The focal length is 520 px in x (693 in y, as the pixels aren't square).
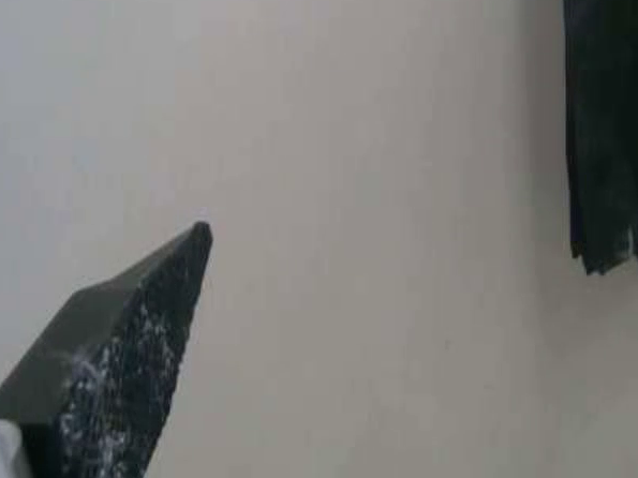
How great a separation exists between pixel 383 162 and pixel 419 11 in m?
0.10

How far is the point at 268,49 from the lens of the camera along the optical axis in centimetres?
42.1

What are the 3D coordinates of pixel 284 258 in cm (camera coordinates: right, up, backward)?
(-2.8, -1.2, -45.7)

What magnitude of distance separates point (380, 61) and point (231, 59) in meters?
0.12

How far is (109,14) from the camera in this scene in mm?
410

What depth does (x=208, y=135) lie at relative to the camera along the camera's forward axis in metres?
0.43

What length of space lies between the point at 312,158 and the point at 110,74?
0.537ft

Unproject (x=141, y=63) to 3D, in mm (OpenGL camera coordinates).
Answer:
(-138, 103, -419)

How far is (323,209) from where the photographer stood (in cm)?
44.8

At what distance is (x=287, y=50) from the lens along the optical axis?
42.0 centimetres

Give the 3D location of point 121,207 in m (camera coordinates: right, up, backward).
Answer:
(-0.157, 0.020, -0.440)

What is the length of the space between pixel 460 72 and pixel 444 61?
0.050 ft

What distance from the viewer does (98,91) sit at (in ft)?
1.38

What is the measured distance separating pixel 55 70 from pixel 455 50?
312 millimetres

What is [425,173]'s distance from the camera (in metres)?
0.44

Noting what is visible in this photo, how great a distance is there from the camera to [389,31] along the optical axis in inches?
15.97

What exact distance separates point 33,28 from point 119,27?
2.47 inches

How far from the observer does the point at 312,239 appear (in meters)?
0.45
